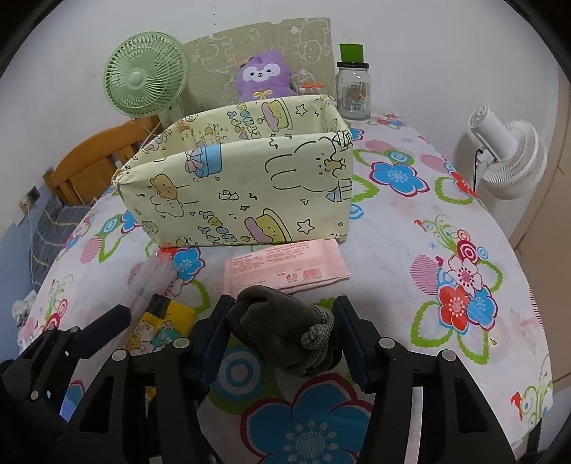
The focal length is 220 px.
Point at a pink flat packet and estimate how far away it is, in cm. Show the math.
Pixel: (286, 265)
Edge pixels: (223, 278), (343, 260)
Size in the image = √((343 - 223)² + (278 - 260)²) = 121 px
Real size ≈ 9.4 cm
Depth = focal length × real size / size in the image = 220 × 9.4 / 121 = 17.1 cm
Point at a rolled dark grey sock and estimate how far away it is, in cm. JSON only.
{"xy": [282, 329], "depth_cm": 8.7}
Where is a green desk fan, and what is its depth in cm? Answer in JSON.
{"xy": [146, 80], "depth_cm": 29.0}
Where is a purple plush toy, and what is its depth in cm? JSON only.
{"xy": [264, 77], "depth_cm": 39.8}
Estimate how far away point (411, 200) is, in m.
0.215
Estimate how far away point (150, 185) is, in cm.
14.3
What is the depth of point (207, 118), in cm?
23.6
